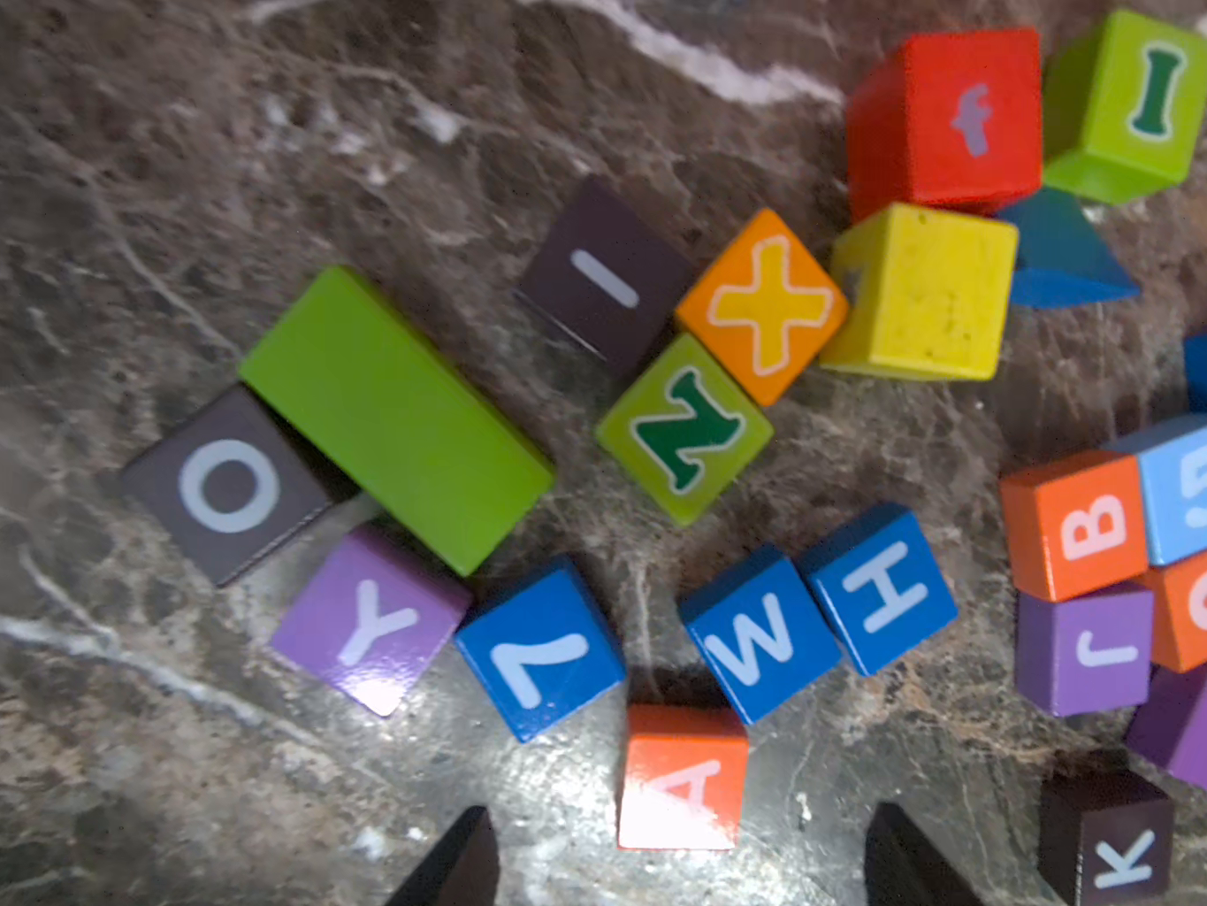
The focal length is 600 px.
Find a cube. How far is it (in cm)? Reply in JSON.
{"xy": [683, 432], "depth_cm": 12.8}
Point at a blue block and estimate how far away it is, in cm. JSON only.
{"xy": [542, 653], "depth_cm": 13.5}
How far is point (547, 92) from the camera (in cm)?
13.3
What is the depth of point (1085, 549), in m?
0.152
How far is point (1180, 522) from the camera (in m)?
0.155
